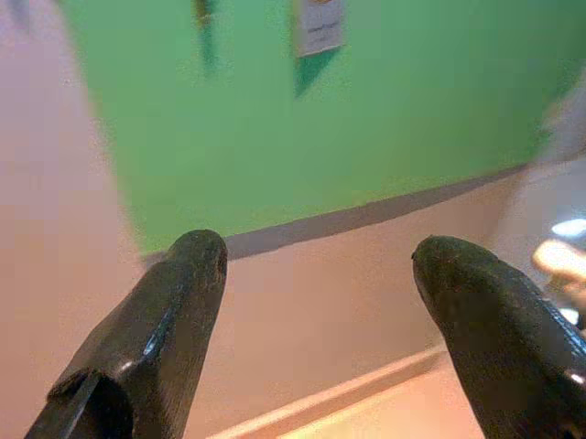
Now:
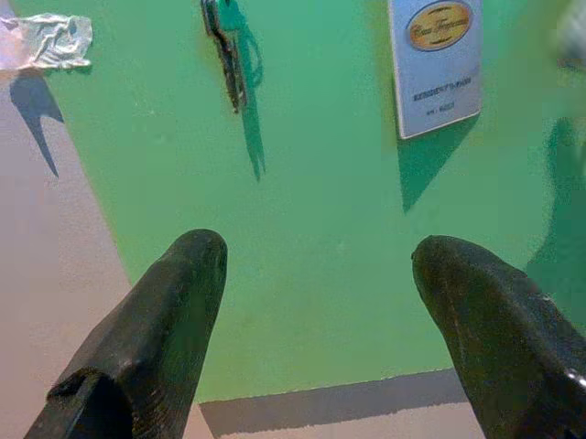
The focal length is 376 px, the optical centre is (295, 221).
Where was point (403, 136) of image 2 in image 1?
[299, 55]
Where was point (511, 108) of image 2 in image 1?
[355, 43]
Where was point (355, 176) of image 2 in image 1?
[271, 79]
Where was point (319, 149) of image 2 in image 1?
[250, 60]
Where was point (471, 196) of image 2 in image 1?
[334, 94]
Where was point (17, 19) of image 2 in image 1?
out of view
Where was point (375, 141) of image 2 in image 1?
[283, 57]
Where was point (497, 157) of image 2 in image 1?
[348, 72]
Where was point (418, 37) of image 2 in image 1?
out of view
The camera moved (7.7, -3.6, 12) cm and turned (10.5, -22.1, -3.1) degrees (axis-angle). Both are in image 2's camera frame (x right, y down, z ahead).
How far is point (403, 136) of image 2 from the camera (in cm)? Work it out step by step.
Same point in image 1: (299, 55)
Lens distortion: small
Without the rotation = (299, 55) rotated by (-10.5, 22.1, 3.1) degrees = (455, 127)
Disparity in x = 455 - 403 = 52 px
Pixels from centre = 455 - 295 = 160 px
Depth = (focal length * move right - pixels from centre * move ahead) / disparity = (376 * 7.7 - 160 * 12) / 52 = (2895.2 - 1920) / 52 = 975.2 / 52 = 18.8 cm
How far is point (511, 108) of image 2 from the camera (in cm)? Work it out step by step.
Same point in image 1: (355, 43)
Lens distortion: small
Without the rotation = (355, 43) rotated by (-10.5, 22.1, 3.1) degrees = (521, 110)
Disparity in x = 521 - 511 = 10 px
Pixels from centre = 521 - 295 = 226 px
Depth = (focal length * move right - pixels from centre * move ahead) / disparity = (376 * 7.7 - 226 * 12) / 10 = (2895.2 - 2712) / 10 = 183.2 / 10 = 18.3 cm
